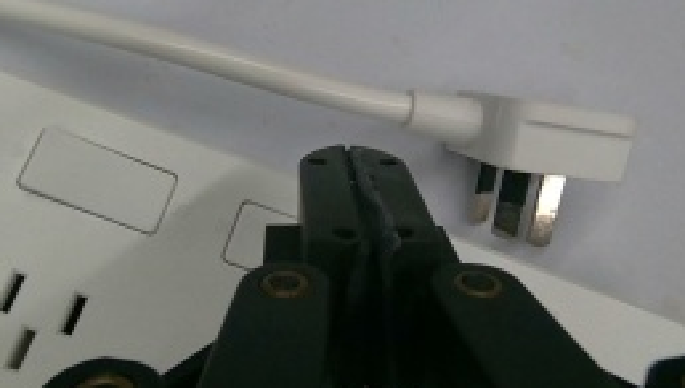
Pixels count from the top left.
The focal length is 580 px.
The distance between the lens and pixel (460, 81) is 16.8 cm.
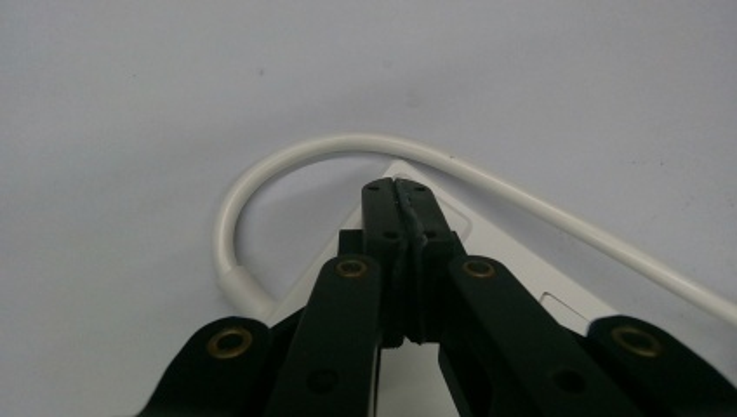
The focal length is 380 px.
The distance between the lens and pixel (357, 252) is 8.5 cm.
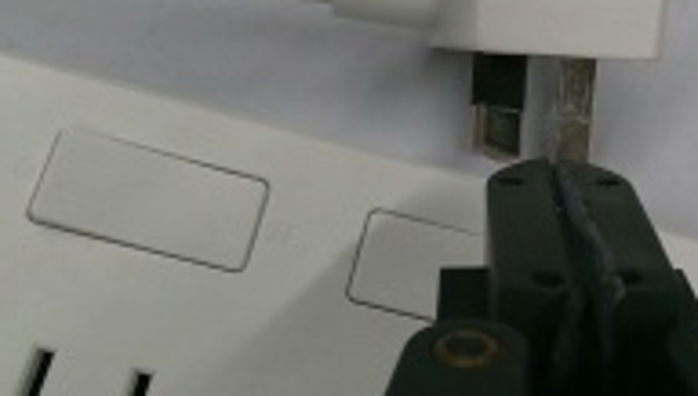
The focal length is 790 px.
The distance between the lens and pixel (663, 121) is 14.4 cm.
